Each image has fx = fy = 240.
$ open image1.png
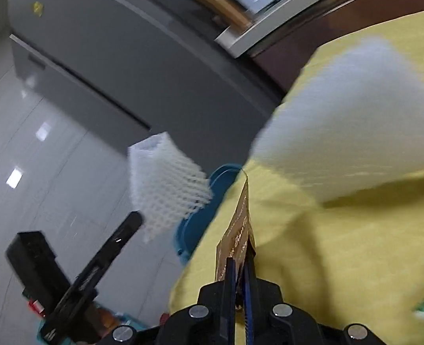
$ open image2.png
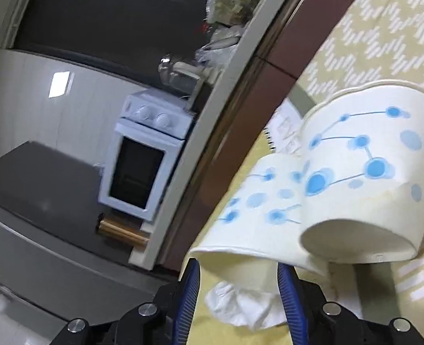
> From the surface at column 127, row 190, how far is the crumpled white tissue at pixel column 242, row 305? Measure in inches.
About 33.5 inches.
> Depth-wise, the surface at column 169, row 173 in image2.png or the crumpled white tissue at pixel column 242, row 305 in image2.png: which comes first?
The crumpled white tissue at pixel column 242, row 305 in image2.png is nearer the lens.
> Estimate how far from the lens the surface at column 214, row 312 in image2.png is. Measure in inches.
Depth: 6.7 inches.
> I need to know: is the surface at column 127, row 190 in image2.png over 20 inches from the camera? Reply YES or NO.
YES.
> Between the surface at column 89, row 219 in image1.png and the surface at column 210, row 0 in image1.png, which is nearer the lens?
Looks like the surface at column 210, row 0 in image1.png.
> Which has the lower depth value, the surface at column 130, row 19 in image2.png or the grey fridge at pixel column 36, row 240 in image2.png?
Going with the grey fridge at pixel column 36, row 240 in image2.png.
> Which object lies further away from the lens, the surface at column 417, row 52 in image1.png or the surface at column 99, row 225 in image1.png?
The farther one is the surface at column 99, row 225 in image1.png.
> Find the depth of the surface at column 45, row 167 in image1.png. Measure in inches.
About 45.7 inches from the camera.
